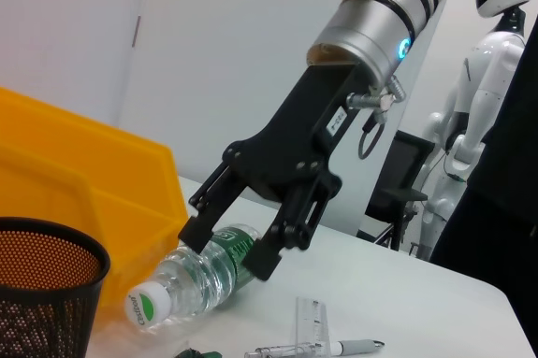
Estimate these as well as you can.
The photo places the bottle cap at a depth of 0.413 metres.
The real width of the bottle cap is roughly 0.033 metres.
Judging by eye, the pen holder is 0.342 metres from the camera.
